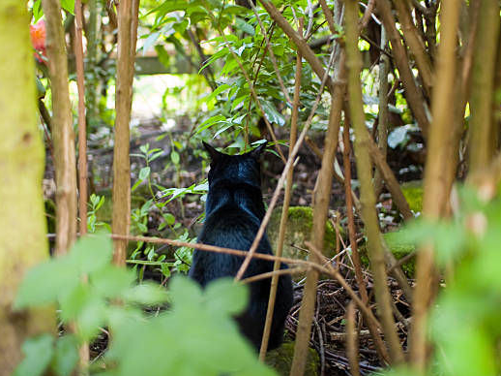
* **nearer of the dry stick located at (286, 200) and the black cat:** The dry stick.
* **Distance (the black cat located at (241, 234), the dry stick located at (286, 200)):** 0.32 meters.
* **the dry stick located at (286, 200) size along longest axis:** 0.60 meters.
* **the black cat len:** 0.48 meters.
